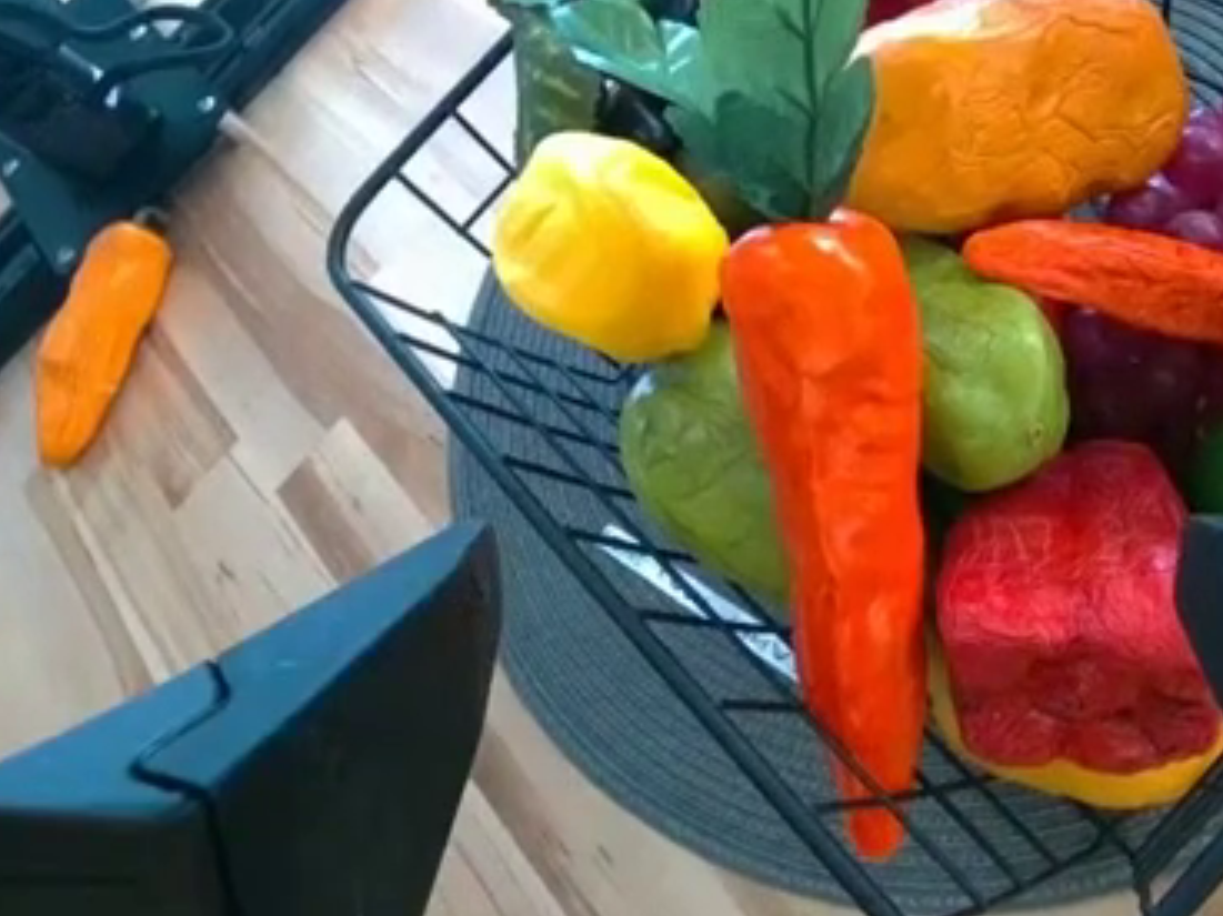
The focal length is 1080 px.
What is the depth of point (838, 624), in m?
0.226
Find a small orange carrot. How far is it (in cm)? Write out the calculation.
Position in the image: (98, 338)
Opposite edges: (39, 453), (148, 217)
Size in pixels = √((148 - 39)² + (453 - 217)²) = 260 px
Real size ≈ 12.7 cm
Depth = focal length × real size / size in pixels = 1080 × 12.7 / 260 = 52.8 cm
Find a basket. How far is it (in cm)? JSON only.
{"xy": [524, 428], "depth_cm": 42.0}
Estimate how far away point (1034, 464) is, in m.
0.234
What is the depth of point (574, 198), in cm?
25.6
